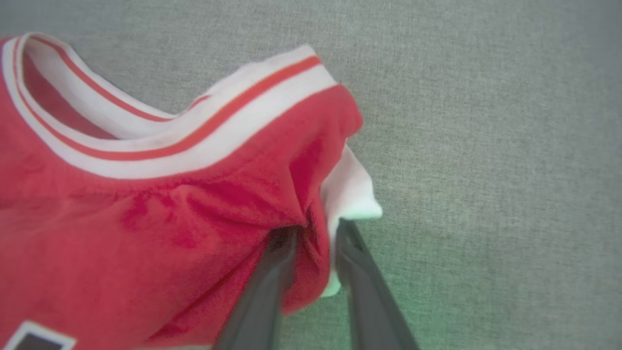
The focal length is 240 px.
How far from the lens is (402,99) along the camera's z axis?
0.13 m

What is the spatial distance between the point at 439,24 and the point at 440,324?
0.16 m

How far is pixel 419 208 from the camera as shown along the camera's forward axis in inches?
4.54

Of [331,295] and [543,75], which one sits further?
[543,75]

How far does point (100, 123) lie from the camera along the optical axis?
4.59 inches

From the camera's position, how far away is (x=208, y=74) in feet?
0.43

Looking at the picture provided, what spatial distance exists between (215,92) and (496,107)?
0.15m

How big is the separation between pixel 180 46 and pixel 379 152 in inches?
5.06

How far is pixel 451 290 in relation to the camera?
0.351 feet

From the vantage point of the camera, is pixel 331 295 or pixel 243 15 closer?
pixel 331 295

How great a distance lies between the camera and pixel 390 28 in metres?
0.14

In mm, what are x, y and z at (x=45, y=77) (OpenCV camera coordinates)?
(-142, -53, 120)

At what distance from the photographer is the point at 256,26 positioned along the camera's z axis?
14.2 centimetres

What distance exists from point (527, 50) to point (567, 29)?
3.9 cm

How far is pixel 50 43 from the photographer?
0.432 feet

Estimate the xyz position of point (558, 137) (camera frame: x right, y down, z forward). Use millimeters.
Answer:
(141, -21, 129)

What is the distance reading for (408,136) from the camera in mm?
125

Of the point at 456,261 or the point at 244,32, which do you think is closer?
the point at 456,261

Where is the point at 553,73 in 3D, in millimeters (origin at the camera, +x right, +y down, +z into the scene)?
(147, -61, 135)

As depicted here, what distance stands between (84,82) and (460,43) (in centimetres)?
21.2
